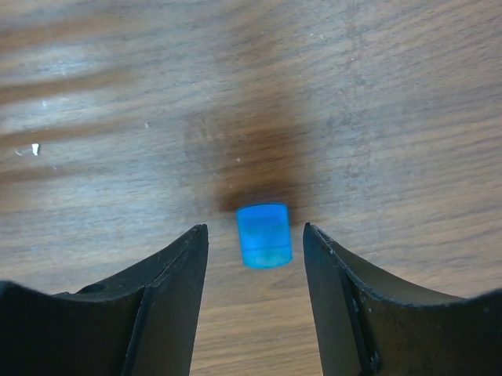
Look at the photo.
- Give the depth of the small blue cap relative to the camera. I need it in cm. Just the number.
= 15.5
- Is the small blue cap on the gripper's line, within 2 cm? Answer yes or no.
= Yes.
